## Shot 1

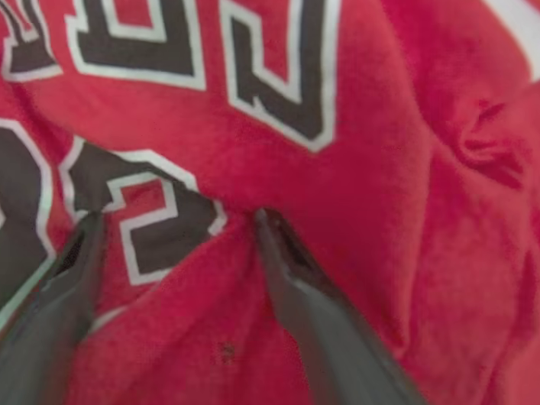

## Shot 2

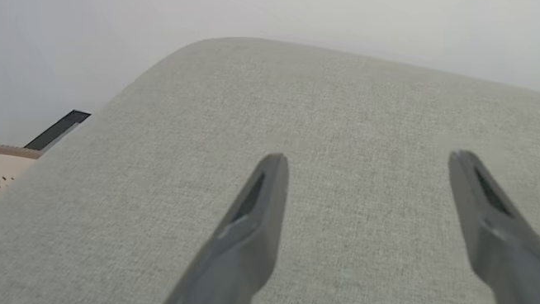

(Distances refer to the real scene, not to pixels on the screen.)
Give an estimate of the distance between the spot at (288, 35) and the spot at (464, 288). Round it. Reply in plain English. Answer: Best guess: 0.48 m.
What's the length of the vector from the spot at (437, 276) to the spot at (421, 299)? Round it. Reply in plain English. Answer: Approximately 0.02 m.
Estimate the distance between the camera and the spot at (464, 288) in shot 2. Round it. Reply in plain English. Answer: 0.22 m or so.
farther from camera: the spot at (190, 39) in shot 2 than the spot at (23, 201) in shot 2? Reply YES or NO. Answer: YES
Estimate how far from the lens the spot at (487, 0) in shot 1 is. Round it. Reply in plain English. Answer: Roughly 0.09 m from the viewpoint.
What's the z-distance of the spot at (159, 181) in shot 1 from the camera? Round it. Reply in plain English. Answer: Maybe 0.09 m.
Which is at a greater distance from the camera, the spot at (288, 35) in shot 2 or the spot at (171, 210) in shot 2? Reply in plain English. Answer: That would be the spot at (288, 35) in shot 2.
